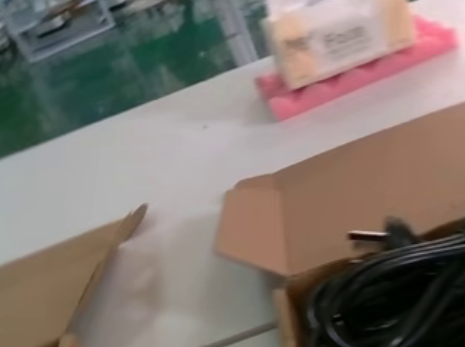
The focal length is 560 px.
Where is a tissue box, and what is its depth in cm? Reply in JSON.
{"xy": [354, 26], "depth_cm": 61.9}
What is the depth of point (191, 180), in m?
0.62
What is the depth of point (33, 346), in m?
0.37
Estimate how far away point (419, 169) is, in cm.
43.1
